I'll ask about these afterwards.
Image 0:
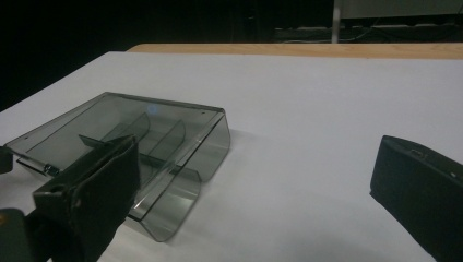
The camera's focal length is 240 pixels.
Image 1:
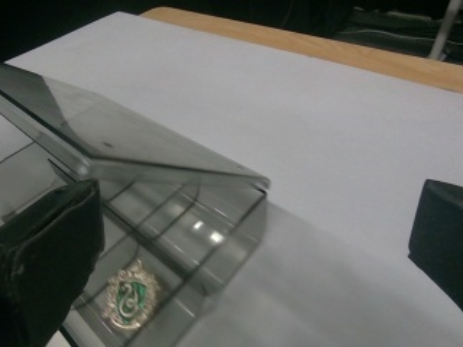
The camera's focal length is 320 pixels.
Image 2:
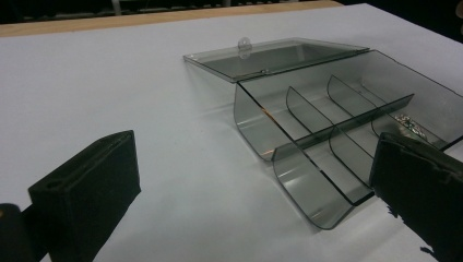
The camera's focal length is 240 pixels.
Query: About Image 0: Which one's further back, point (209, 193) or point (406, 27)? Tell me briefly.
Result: Point (406, 27), by depth.
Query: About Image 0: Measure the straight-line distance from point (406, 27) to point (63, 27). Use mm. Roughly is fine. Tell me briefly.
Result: 2109 millimetres
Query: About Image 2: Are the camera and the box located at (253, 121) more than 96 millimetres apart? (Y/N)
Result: Y.
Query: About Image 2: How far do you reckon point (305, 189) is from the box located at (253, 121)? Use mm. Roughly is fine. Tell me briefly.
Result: 63 millimetres
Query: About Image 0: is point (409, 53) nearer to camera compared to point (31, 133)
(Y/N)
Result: N.
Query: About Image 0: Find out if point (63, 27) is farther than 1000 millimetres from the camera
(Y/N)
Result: N.
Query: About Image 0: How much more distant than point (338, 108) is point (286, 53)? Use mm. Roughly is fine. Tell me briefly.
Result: 183 millimetres.
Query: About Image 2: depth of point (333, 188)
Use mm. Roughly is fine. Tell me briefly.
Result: 127 millimetres.
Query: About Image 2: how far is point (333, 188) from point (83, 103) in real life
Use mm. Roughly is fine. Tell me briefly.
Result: Close to 223 millimetres.
